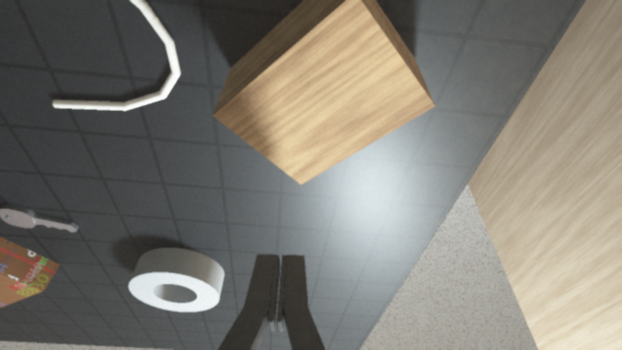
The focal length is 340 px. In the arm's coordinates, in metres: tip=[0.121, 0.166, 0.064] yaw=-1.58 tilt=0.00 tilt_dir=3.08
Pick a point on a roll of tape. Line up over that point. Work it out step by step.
Roll of tape: at (178, 272)
Spot straight below the gripper: (289, 160)
Offset right in the image: about -0.075 m
Offset up in the image: about -0.089 m
Image right, in the arm's axes = (cos(yaw), sin(yaw)) = (cos(-1.58), sin(-1.58)) = (-0.009, -1.000)
Image up, in the arm's axes = (-sin(yaw), cos(yaw)) = (1.000, -0.009)
Move = offset right * image right + offset up * image up = -0.075 * (-0.009, -1.000) + (-0.089) * (1.000, -0.009) = (-0.088, 0.076) m
Target = tip + move = (0.121, 0.166) + (-0.088, 0.076) = (0.033, 0.242) m
Distance to move = sqrt((-0.088)^2 + 0.076^2) = 0.116 m
Lined up before moving (within 0.02 m)? 0.116 >= 0.02, so no
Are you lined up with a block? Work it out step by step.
Block: at (323, 87)
Spot straight below the gripper: (289, 160)
Offset right in the image: about 0.013 m
Offset up in the image: about 0.063 m
Image right, in the arm's axes = (cos(yaw), sin(yaw)) = (cos(-1.58), sin(-1.58)) = (-0.009, -1.000)
Image up, in the arm's axes = (-sin(yaw), cos(yaw)) = (1.000, -0.009)
Move = offset right * image right + offset up * image up = 0.013 * (-0.009, -1.000) + 0.063 * (1.000, -0.009) = (0.063, -0.014) m
Target = tip + move = (0.121, 0.166) + (0.063, -0.014) = (0.184, 0.152) m
Distance to move = sqrt(0.063^2 + (-0.014)^2) = 0.065 m
Lined up (within 0.02 m)? 0.065 >= 0.02, so no
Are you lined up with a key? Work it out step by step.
Key: at (32, 219)
Spot straight below the gripper: (289, 160)
Offset right in the image: about -0.161 m
Offset up in the image: about -0.053 m
Image right, in the arm's axes = (cos(yaw), sin(yaw)) = (cos(-1.58), sin(-1.58)) = (-0.009, -1.000)
Image up, in the arm's axes = (-sin(yaw), cos(yaw)) = (1.000, -0.009)
Move = offset right * image right + offset up * image up = -0.161 * (-0.009, -1.000) + (-0.053) * (1.000, -0.009) = (-0.052, 0.161) m
Target = tip + move = (0.121, 0.166) + (-0.052, 0.161) = (0.069, 0.327) m
Distance to move = sqrt((-0.052)^2 + 0.161^2) = 0.169 m
Lined up (within 0.02 m)? 0.169 >= 0.02, so no
